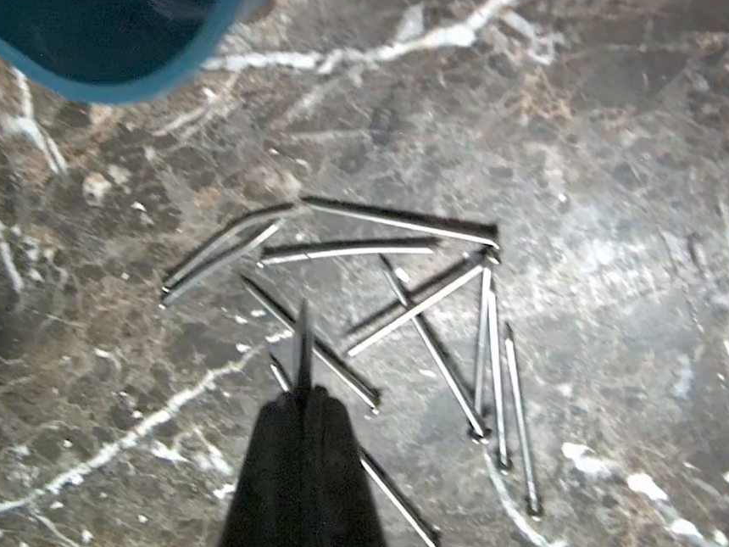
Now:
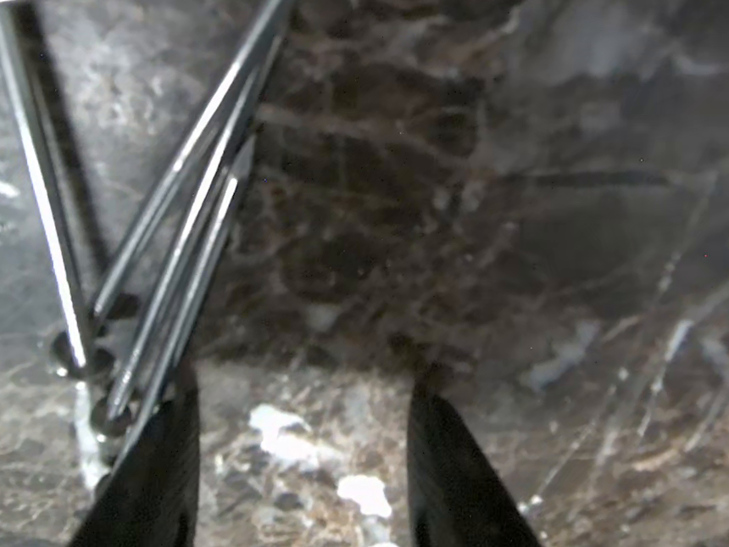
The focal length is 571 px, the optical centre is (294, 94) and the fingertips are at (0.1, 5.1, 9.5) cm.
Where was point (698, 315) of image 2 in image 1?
out of view
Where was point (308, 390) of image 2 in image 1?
[581, 429]
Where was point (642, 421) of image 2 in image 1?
out of view
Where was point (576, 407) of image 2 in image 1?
[713, 402]
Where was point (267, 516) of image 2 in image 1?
[604, 514]
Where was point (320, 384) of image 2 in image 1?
[583, 424]
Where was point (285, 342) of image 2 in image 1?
[557, 407]
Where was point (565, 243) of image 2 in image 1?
[641, 326]
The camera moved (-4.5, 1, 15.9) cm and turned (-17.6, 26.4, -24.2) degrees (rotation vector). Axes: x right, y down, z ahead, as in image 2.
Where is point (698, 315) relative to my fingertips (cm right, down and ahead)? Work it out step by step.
In image 1: out of view, so can't triangulate
Estimated depth ≈ 8.4 cm
Right of the camera ≈ 6.0 cm
Down from the camera ≈ 3.1 cm
From the fingertips = (right, down, depth) - fingertips = (6.0, 3.1, 8.4) - (0.1, 5.1, 9.5) = (5.9, -2.0, -1.1) cm
Is that point where the fingertips would close? no
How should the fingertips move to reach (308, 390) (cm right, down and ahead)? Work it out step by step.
In image 1: (581, 429)
Lens distortion: small, but non-square pixels can throw off triangulation
Estimated depth ≈ 9.4 cm
Right of the camera ≈ 0.2 cm
Down from the camera ≈ 4.5 cm
From the fingertips = (right, down, depth) - fingertips = (0.2, 4.5, 9.4) - (0.1, 5.1, 9.5) = (0.1, -0.6, -0.1) cm
Is that point where the fingertips would close? yes
